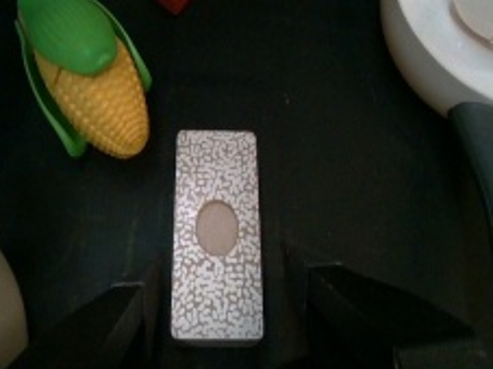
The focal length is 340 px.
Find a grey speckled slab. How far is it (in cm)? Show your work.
Location: (218, 224)
Edge pixels: (174, 237), (257, 237)
Size in the image = 257 − 174 = 83 px
Real size ≈ 3.4 cm
Distance from the camera = focal length × real size ÷ size in the image = 340 × 3.4 ÷ 83 = 13.9 cm
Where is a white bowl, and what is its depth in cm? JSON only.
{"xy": [448, 18], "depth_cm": 20.7}
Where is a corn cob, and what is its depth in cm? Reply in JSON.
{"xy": [90, 72], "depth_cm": 14.2}
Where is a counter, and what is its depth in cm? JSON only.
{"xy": [350, 170], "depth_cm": 17.9}
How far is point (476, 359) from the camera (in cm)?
7.2
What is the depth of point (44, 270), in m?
0.15
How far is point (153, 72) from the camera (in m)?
0.19
